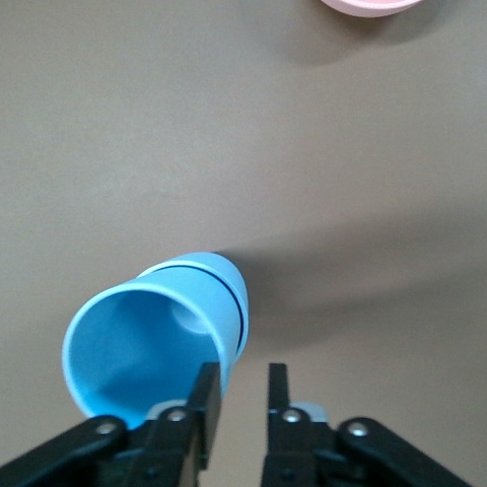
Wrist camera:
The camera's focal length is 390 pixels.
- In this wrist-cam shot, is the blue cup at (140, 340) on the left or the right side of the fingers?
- Left
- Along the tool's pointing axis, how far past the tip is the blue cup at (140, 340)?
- 7.6cm
